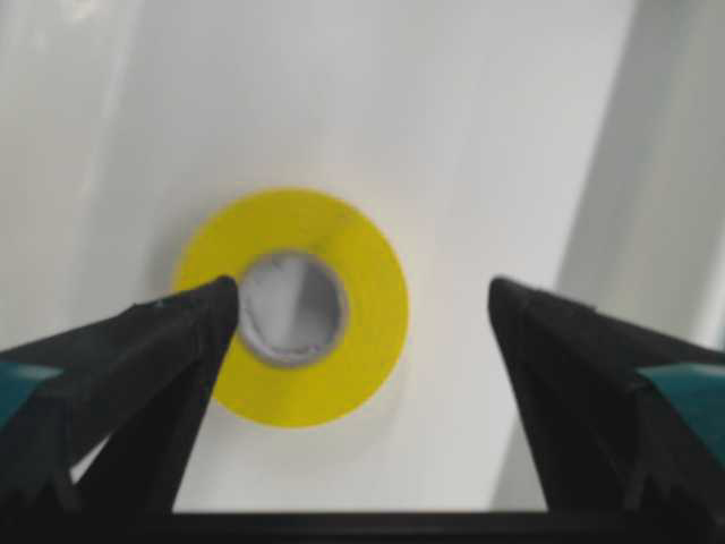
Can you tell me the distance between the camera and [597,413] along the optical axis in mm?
104

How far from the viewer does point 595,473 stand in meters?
0.127

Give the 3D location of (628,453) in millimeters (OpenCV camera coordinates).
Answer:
(36, 24, 94)

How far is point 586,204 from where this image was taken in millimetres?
258

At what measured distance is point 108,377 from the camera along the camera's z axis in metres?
0.106

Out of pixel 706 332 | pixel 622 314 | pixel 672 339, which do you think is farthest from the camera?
pixel 622 314

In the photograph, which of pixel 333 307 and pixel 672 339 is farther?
pixel 333 307

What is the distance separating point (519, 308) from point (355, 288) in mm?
104

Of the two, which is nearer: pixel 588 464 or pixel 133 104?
pixel 588 464

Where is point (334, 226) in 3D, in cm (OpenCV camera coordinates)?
(-0.6, -1.4, 24.0)

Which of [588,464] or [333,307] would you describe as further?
[333,307]

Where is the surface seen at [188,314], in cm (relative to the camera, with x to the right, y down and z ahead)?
(-3.1, 0.9, 13.8)

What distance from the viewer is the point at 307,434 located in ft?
0.856

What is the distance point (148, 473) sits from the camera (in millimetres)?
130

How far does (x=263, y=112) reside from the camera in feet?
0.856

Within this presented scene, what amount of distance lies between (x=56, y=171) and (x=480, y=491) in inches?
7.27

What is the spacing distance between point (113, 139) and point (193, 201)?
3.5 cm

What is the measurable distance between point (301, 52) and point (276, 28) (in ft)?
0.041

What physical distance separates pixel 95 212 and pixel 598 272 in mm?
180

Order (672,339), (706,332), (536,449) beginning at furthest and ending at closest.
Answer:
(706,332)
(536,449)
(672,339)

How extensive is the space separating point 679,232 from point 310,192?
0.118 metres

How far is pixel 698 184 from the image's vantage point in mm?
226

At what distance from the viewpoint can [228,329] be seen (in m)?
0.164
